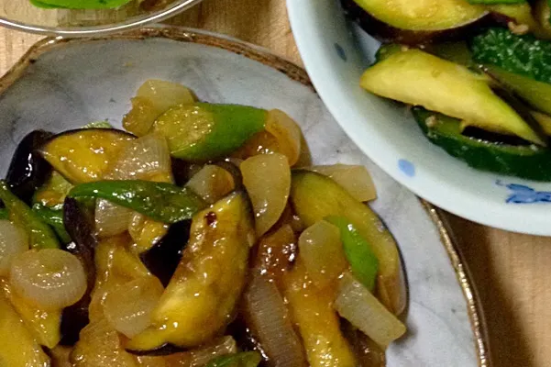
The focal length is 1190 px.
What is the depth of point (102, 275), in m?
0.362
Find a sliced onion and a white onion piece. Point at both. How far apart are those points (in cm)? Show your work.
Sliced onion: at (275, 333), depth: about 35.4 cm
White onion piece: at (267, 187), depth: about 35.7 cm
Difference across the image: about 4.3 cm
Depth difference = 35.7 - 35.4 = 0.3 cm
Total distance = sqrt(difference across the image^2 + depth difference^2) = sqrt(4.3^2 + 0.3^2) = 4.3 cm
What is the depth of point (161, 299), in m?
0.346
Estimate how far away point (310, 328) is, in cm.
35.4
